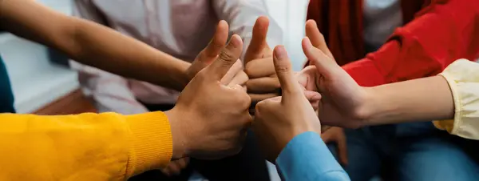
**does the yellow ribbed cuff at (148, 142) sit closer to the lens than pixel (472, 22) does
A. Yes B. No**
A.

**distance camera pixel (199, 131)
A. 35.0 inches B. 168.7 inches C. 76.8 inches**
A.

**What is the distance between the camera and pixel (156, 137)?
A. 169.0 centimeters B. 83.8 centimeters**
B.

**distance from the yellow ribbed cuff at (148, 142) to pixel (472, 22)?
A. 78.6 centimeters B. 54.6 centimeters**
B.

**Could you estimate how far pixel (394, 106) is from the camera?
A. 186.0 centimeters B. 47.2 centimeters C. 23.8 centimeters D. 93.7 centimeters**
D.

